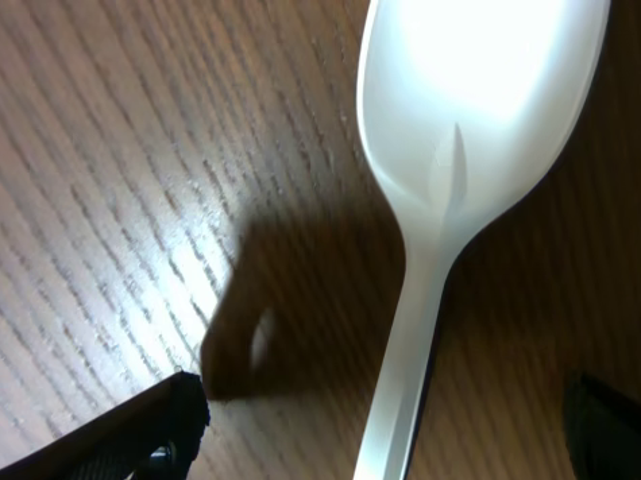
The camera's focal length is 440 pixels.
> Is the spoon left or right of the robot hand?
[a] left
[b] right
b
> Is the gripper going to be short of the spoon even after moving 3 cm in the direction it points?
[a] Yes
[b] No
b
